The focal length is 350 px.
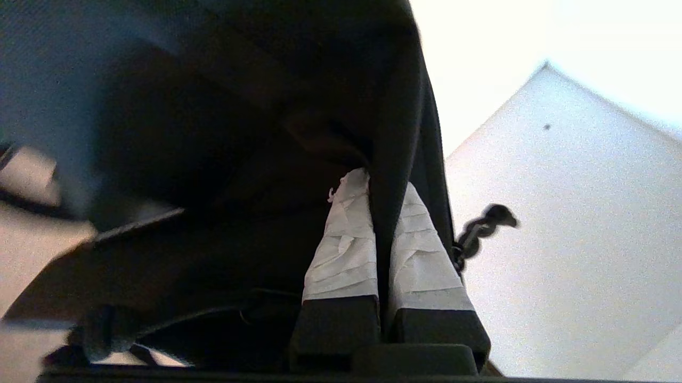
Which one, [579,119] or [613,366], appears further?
[579,119]

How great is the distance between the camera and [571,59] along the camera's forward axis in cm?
68.0

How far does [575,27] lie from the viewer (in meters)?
0.62

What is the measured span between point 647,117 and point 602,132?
70 millimetres

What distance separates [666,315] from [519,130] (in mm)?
400

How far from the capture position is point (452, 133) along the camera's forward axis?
2.242 ft

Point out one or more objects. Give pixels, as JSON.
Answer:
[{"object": "bag", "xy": [240, 132]}]

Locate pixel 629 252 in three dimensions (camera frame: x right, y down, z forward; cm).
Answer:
(49.3, 9.6, 58.6)

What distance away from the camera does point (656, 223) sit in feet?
1.95

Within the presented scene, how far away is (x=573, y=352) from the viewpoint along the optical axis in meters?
0.55

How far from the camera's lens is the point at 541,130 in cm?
70.8

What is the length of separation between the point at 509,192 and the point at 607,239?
0.18 meters

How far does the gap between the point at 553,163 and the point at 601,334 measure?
0.32 metres

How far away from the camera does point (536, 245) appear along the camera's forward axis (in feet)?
2.06

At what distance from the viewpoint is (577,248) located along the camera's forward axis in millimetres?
610

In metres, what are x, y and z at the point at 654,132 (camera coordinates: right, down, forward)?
(0.587, -0.122, 0.644)
